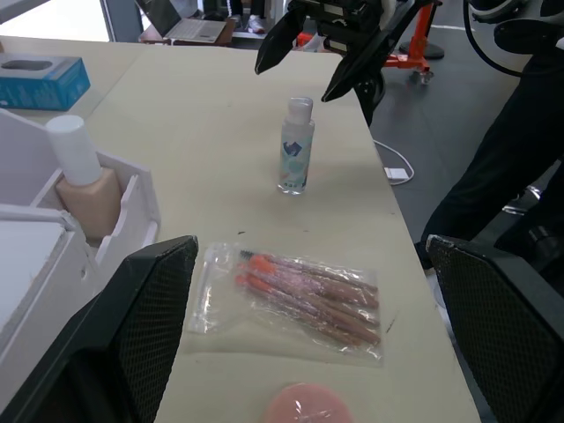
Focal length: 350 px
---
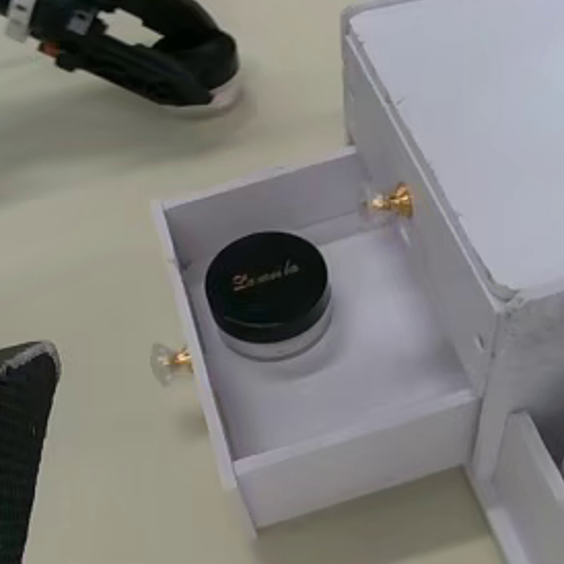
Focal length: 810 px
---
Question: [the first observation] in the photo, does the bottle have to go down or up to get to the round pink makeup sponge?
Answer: Down

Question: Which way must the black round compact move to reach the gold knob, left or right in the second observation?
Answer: Right

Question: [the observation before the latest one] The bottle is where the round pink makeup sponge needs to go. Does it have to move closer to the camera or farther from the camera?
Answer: Farther

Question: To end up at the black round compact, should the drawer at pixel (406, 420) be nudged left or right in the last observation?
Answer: Left

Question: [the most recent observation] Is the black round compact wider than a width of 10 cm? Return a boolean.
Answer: False

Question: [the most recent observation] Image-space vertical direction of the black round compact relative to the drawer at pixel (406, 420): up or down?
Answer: Up

